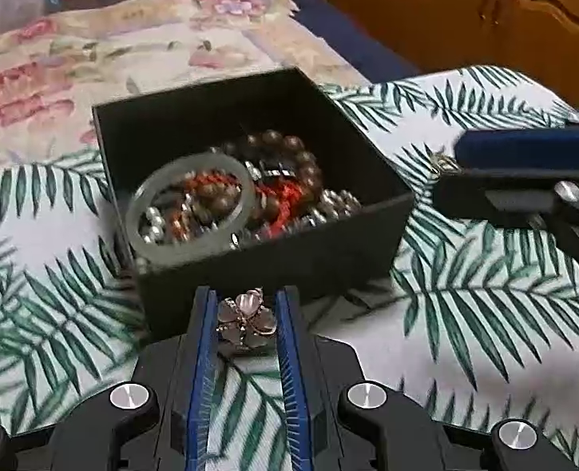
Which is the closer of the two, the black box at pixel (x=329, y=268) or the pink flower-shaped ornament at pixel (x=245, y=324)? pink flower-shaped ornament
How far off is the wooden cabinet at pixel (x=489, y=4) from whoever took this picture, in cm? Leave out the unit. 128.5
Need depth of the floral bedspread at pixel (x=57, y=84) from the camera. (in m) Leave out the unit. 0.926
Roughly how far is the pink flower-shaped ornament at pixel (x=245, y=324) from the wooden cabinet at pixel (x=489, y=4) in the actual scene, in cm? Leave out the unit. 148.7
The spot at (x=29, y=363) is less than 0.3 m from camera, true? yes
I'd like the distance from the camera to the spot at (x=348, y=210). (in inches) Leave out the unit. 10.1
